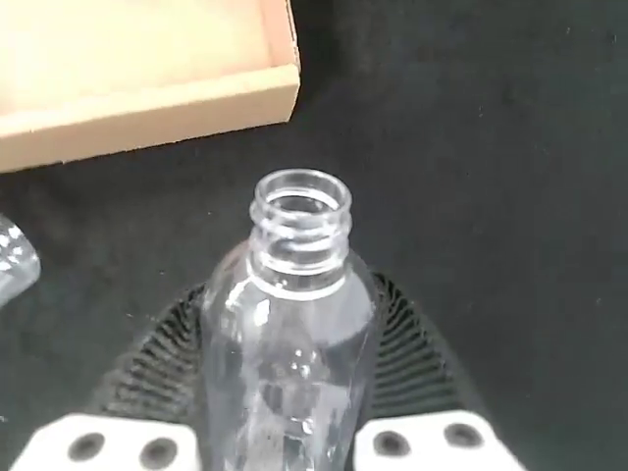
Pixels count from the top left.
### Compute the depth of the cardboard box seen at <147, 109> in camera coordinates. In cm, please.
~15.1 centimeters

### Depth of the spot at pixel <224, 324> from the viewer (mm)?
~109 millimeters

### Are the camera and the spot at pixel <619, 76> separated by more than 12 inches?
no

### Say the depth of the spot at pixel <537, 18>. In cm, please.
~21.4 centimeters

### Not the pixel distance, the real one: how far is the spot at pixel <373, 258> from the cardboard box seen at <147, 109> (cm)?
~11.8 centimeters

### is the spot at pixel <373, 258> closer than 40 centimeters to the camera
yes

